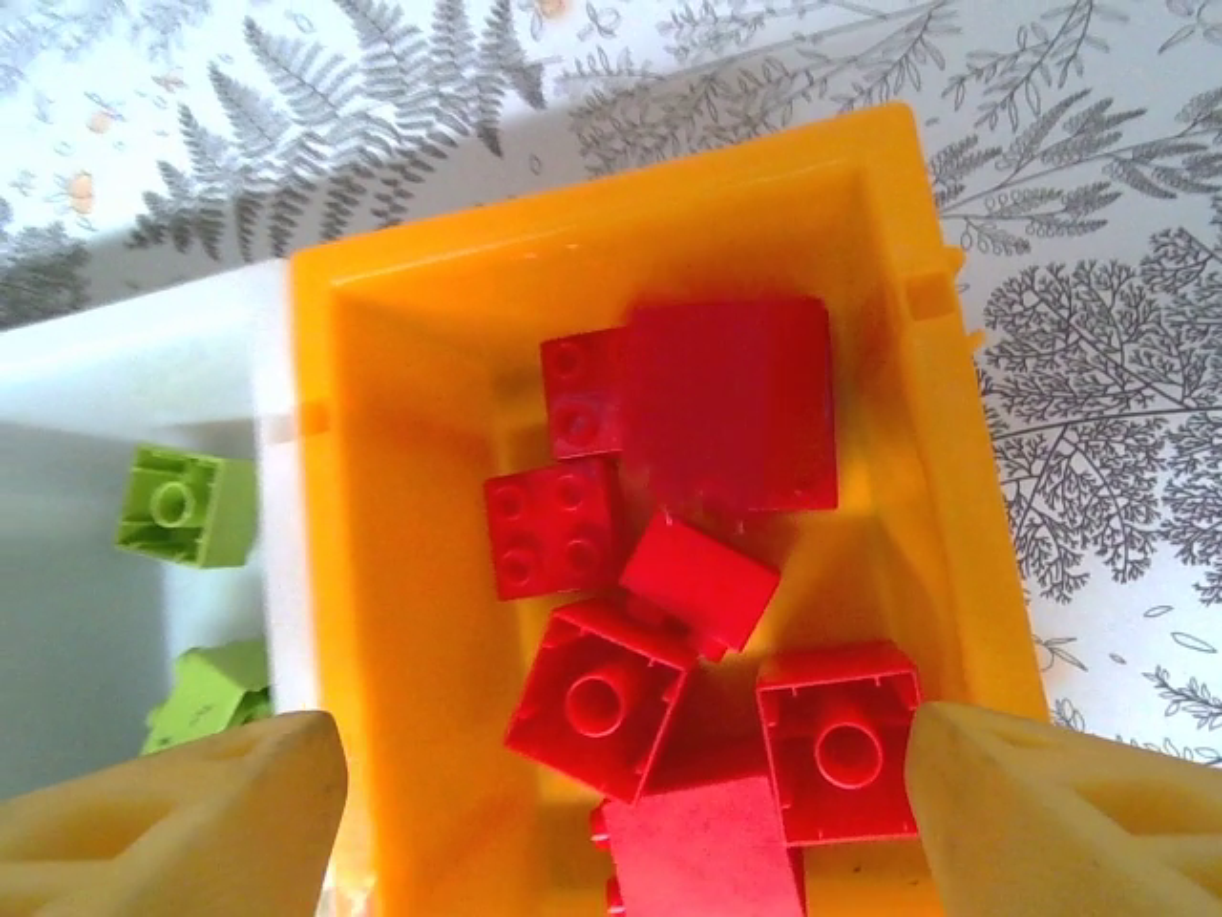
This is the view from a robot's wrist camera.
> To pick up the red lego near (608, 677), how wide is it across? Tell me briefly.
Around 3.1 centimetres, I'd say.
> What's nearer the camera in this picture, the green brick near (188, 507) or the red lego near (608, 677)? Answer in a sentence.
I'd say the red lego.
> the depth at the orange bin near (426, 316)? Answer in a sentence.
The orange bin near (426, 316) sits about 15.8 centimetres away.
